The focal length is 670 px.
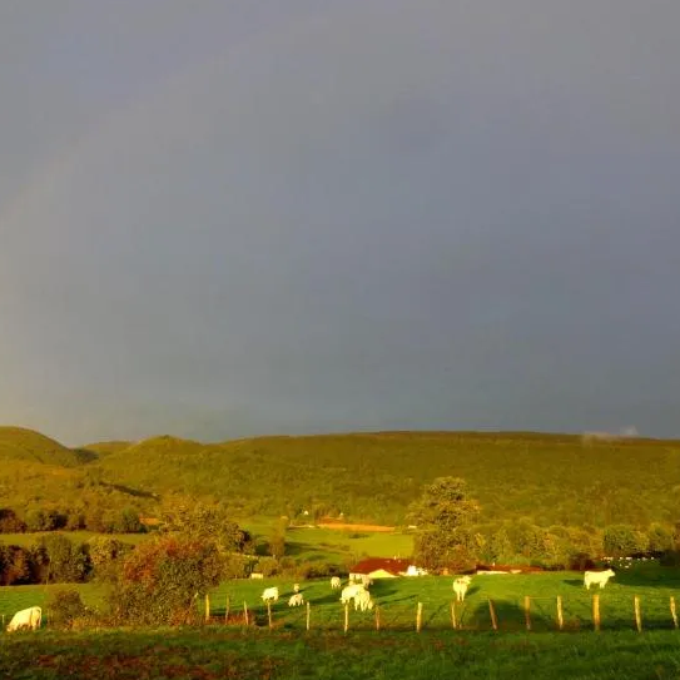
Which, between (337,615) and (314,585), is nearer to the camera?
(337,615)

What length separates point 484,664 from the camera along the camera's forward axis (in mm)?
18186

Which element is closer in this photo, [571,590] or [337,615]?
[337,615]

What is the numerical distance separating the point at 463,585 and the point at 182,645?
3032 centimetres

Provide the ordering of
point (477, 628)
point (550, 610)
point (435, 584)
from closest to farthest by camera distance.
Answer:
point (477, 628)
point (550, 610)
point (435, 584)

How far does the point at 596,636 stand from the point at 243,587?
1988 inches

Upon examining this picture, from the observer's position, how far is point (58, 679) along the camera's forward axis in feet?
59.7

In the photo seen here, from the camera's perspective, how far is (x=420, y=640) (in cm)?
2620

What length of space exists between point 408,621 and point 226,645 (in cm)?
1688

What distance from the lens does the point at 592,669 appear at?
15.6m

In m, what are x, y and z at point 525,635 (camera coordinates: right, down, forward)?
(7.50, 11.98, 26.84)

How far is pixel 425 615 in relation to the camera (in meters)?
42.1

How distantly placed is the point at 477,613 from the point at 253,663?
1044 inches

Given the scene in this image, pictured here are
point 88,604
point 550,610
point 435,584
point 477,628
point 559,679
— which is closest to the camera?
point 559,679

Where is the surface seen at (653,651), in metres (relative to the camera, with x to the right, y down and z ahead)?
(8.87, 8.85, 18.75)

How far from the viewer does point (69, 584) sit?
79.5 metres

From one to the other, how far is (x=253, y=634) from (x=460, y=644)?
10129 millimetres

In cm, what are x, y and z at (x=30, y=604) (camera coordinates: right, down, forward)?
(-2695, 2308, 5812)

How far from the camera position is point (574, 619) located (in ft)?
116

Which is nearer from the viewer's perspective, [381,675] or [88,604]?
[381,675]

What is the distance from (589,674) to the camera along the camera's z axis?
14.4 metres

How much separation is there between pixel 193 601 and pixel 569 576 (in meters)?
42.3

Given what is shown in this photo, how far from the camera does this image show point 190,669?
1945 cm
